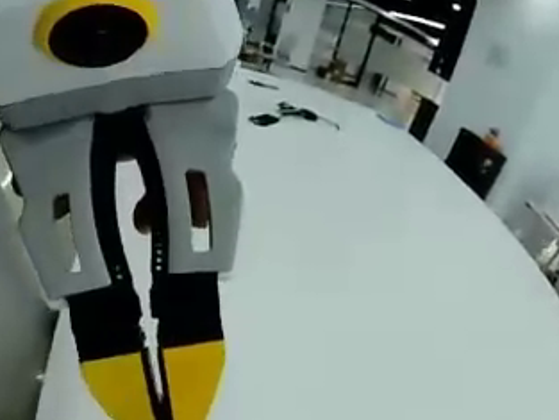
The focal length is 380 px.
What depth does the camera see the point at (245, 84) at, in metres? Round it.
1.28 metres

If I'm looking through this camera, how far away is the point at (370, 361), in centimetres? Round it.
36 centimetres

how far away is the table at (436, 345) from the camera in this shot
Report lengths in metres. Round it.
0.43 metres

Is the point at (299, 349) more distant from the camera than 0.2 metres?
yes

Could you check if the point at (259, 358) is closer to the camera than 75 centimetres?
yes

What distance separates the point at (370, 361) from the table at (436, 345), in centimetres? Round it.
13 centimetres

